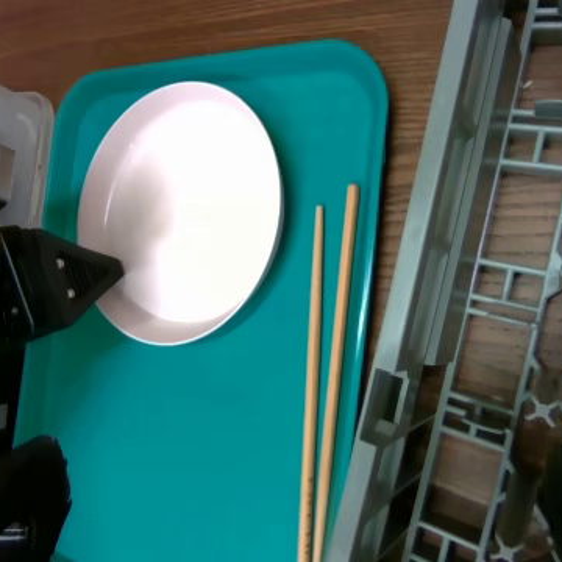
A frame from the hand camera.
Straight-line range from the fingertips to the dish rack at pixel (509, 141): twenty-three centimetres.
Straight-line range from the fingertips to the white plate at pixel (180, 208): thirty centimetres.
